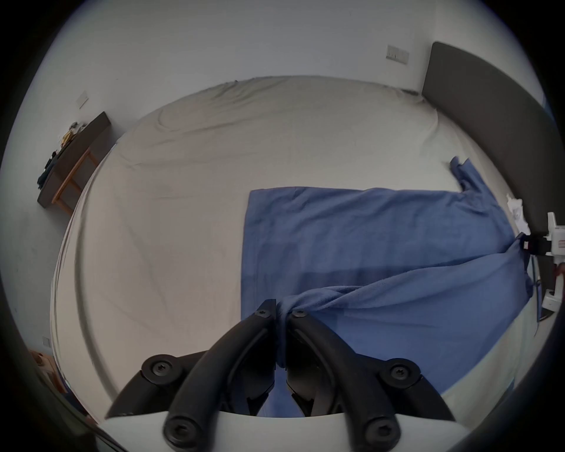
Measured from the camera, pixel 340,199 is 23.4cm away.
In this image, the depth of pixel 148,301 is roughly 17.7cm.
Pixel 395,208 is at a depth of 21.8cm.
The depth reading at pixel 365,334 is 14.5cm.
